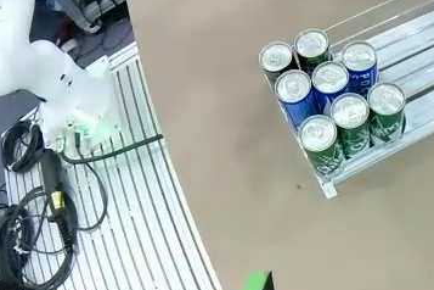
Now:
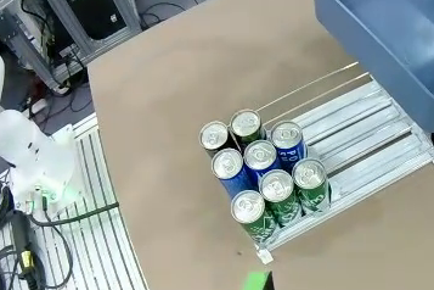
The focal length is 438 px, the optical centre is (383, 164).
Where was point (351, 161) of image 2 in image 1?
[425, 89]
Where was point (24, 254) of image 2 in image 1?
[55, 194]
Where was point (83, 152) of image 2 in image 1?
[119, 85]
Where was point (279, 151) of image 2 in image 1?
[351, 74]
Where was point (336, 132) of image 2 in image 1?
[407, 58]
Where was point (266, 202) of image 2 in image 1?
[338, 129]
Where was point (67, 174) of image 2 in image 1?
[102, 108]
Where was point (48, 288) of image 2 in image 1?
[80, 230]
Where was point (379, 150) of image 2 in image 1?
out of view
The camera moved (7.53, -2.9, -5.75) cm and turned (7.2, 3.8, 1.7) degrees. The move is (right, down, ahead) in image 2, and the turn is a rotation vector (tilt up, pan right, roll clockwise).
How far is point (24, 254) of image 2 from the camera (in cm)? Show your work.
Same point in image 1: (55, 194)
Lens distortion: too large to triangulate
Estimated depth ~ 77.6 cm
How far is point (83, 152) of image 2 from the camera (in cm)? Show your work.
Same point in image 1: (119, 85)
Lens distortion: too large to triangulate
Estimated depth ~ 94.5 cm
